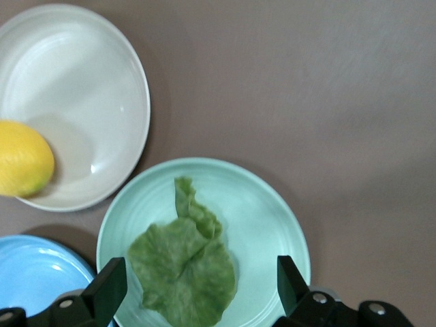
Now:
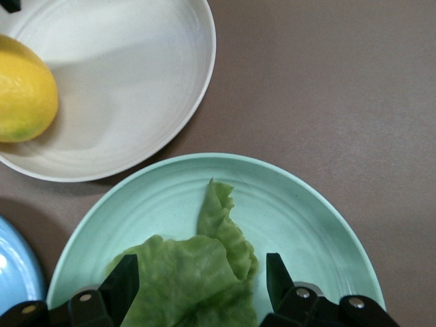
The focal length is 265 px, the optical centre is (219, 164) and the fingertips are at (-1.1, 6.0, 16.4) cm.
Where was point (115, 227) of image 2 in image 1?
[124, 225]
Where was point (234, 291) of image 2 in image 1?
[211, 245]
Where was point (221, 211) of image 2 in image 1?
[187, 198]
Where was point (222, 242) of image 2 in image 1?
[192, 219]
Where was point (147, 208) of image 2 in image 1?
[140, 207]
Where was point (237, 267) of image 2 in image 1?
[206, 231]
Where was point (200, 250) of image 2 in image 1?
[180, 227]
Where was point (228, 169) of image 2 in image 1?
[185, 167]
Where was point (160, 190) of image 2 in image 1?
[144, 193]
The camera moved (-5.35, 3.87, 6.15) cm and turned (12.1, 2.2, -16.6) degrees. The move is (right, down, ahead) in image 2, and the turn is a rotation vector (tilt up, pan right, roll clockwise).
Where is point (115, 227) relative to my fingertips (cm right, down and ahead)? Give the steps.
In image 1: (124, 225)
Lens distortion: small
Corrected for the turn = (124, 225) rotated by (-12.1, -2.2, 16.6) degrees = (83, 254)
Disparity in x = 83 - 115 = -32 px
Pixels from centre = 83 - 219 = -136 px
Depth = (focal length × move right - pixels from centre × move ahead) / disparity = (265 × (-5.35) - (-136) × 6.15) / (-32) = (-1417.75 - (-836.4)) / (-32) = -581.35 / (-32) = 18.2 cm
Right of the camera = (x - centre x) × depth / focal length = (115 - 219) × 18.2 / 265 = -7.1 cm
Down from the camera = (y - centre y) × depth / focal length = (227 - 164) × 18.2 / 265 = 4.3 cm
Offset = (right, down, depth) - fingertips = (-7.1, 4.3, 18.2) - (-1.1, 6.0, 16.4) = (-6.0, -1.7, 1.8) cm
Between the fingers? no
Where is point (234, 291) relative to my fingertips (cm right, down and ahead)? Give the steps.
In image 1: (211, 245)
Lens distortion: small
Corrected for the turn = (211, 245) rotated by (-12.1, -2.2, 16.6) degrees = (166, 303)
Disparity in x = 166 - 234 = -68 px
Pixels from centre = 166 - 219 = -53 px
Depth = (focal length × move right - pixels from centre × move ahead) / disparity = (265 × (-5.35) - (-53) × 6.15) / (-68) = (-1417.75 - (-325.95)) / (-68) = -1091.8 / (-68) = 16.1 cm
Right of the camera = (x - centre x) × depth / focal length = (234 - 219) × 16.1 / 265 = 0.9 cm
Down from the camera = (y - centre y) × depth / focal length = (291 - 164) × 16.1 / 265 = 7.7 cm
Offset = (right, down, depth) - fingertips = (0.9, 7.7, 16.1) - (-1.1, 6.0, 16.4) = (2.0, 1.7, -0.3) cm
Between the fingers? maybe
